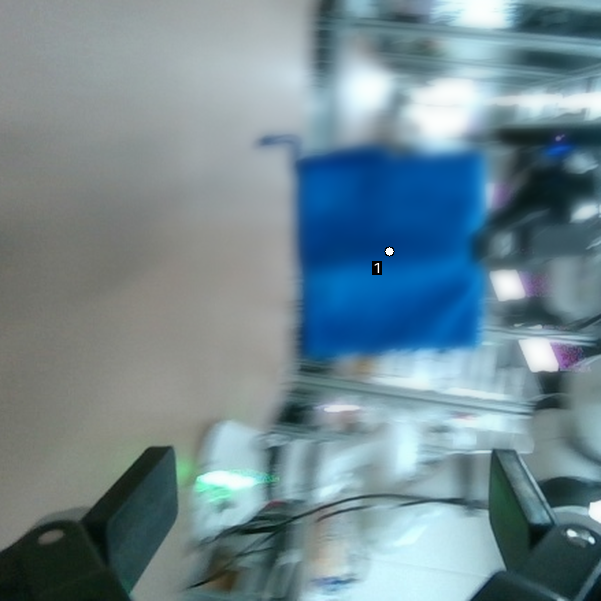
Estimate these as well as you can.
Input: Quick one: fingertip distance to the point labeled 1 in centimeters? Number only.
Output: 26.8
